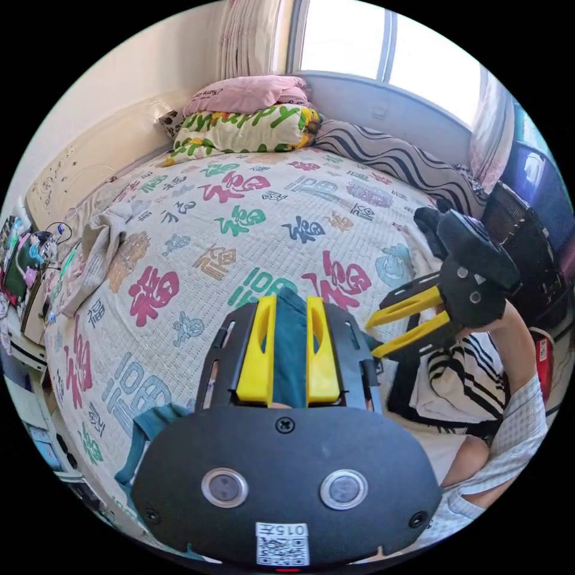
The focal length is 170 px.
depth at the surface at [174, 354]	21.1 centimeters.
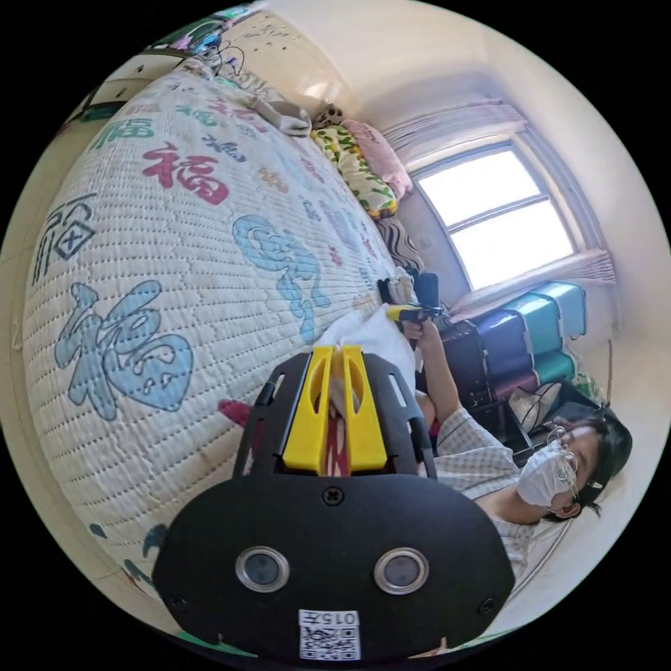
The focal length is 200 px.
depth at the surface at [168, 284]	9.4 centimeters.
